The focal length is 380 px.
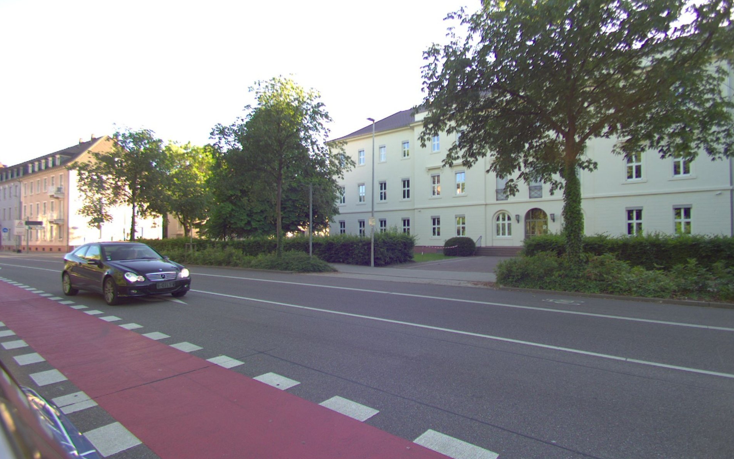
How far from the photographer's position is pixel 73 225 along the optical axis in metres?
50.2

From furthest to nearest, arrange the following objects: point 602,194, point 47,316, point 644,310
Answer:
point 602,194 > point 644,310 > point 47,316

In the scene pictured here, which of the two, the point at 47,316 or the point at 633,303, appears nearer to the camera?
the point at 47,316

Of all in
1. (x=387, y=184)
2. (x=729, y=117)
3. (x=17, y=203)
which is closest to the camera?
(x=729, y=117)

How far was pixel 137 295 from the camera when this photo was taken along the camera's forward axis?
9.99 m

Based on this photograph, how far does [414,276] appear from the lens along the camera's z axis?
57.2 feet

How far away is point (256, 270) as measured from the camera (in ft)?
65.3

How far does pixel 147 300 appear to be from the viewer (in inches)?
362

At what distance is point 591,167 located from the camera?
13384 mm

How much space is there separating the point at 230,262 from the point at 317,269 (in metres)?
6.35

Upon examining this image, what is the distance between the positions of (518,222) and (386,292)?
24.6 m

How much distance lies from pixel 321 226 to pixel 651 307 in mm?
27397

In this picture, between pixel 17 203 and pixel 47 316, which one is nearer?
pixel 47 316

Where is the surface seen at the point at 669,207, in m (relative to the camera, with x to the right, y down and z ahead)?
(20.39, -1.47, 26.16)

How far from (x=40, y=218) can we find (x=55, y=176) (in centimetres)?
798

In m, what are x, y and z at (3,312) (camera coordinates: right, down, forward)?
(-7.41, 1.65, 7.71)

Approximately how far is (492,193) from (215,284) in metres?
27.1

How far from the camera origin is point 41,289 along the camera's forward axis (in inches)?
460

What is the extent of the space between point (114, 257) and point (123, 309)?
3391 mm

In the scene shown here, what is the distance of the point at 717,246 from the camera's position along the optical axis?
539 inches

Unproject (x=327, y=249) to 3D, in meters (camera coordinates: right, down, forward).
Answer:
(-2.55, 1.26, 24.65)

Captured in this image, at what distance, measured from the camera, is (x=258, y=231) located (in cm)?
3262

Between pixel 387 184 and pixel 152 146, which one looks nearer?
pixel 152 146
